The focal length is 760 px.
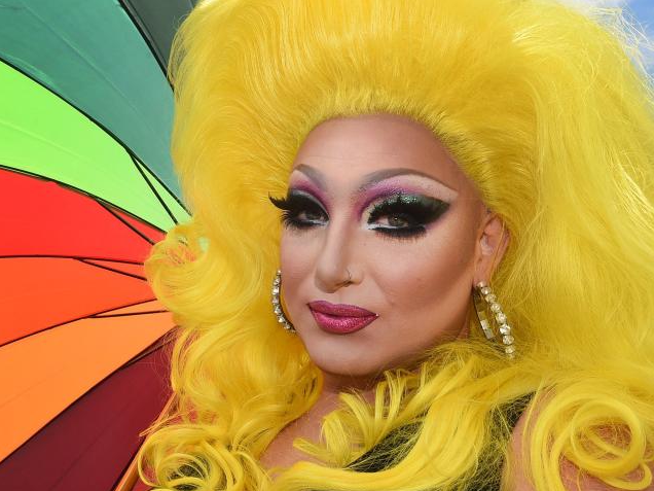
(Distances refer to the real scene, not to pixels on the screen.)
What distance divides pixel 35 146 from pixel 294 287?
1.13 m

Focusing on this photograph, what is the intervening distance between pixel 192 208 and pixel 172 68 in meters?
0.44

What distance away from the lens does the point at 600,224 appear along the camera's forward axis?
1.64 m

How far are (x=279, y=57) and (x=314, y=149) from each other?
0.94 feet

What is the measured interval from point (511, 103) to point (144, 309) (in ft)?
4.48

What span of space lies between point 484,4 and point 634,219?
0.59 meters

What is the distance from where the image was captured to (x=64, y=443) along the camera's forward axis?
2.22 m

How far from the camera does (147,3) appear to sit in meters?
2.35

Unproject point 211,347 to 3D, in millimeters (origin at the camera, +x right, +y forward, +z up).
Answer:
(-348, 2270, -306)

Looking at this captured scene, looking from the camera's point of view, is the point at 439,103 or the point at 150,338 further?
the point at 150,338

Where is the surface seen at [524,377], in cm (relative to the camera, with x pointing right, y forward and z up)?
(43, 167, -29)

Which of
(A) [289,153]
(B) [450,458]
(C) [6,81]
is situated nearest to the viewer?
(B) [450,458]

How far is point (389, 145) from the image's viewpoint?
1695 mm

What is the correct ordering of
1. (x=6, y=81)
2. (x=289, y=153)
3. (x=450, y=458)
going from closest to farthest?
(x=450, y=458)
(x=289, y=153)
(x=6, y=81)

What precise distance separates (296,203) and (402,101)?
34 centimetres

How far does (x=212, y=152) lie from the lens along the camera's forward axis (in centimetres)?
219

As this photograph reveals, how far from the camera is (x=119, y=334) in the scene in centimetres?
243

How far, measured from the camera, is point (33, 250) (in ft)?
7.79

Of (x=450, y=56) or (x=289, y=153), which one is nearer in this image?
(x=450, y=56)

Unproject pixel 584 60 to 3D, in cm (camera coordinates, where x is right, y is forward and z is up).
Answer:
(58, 171, 41)

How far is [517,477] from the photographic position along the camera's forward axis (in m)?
1.44

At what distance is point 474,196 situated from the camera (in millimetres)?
1755

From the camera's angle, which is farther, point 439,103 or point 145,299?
point 145,299
